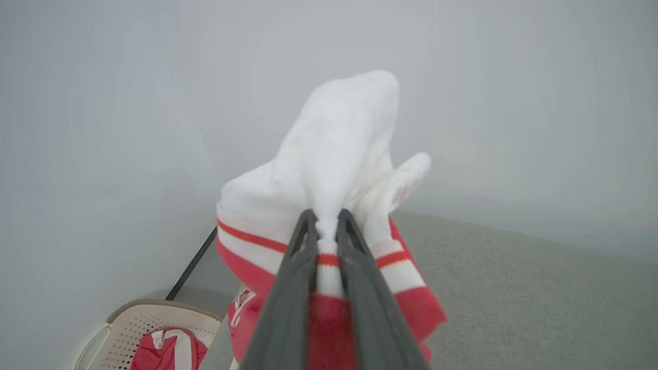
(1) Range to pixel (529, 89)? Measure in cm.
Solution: approx. 33.3 cm
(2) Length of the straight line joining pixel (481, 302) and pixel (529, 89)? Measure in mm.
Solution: approx. 289 mm
